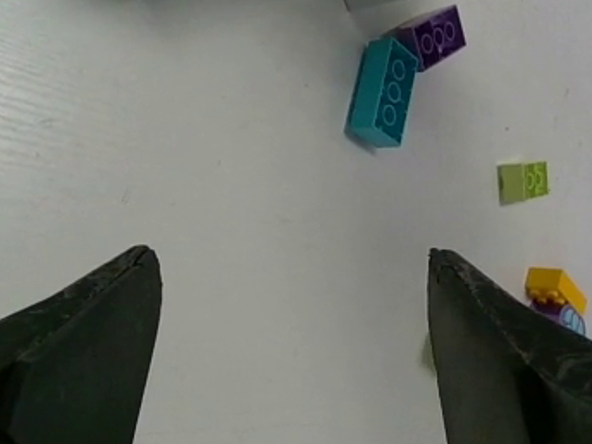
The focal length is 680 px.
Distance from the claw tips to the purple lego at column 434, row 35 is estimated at 36cm.
